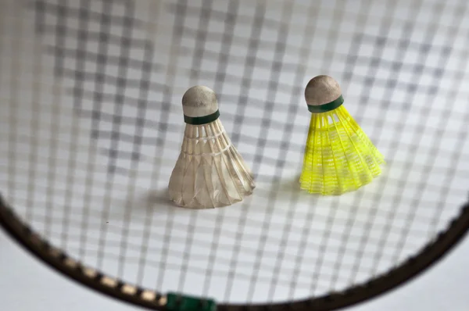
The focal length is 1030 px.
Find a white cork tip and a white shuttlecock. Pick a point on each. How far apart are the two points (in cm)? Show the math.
White cork tip: pixel (199, 101), depth ~ 71.3 cm
White shuttlecock: pixel (208, 159), depth ~ 73.4 cm
Gap in the image plane ~ 4.0 cm
Depth gap = 73.4 - 71.3 = 2.1 cm
Distance = sqrt(gap in the image plane**2 + depth gap**2) = sqrt(4.0**2 + 2.1**2) = 4.5 cm
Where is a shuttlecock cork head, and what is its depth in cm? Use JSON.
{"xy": [323, 94], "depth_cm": 72.6}
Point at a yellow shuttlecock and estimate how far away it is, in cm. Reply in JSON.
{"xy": [335, 144], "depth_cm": 74.3}
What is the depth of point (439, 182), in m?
0.802
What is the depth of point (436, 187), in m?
0.788
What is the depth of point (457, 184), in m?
0.794
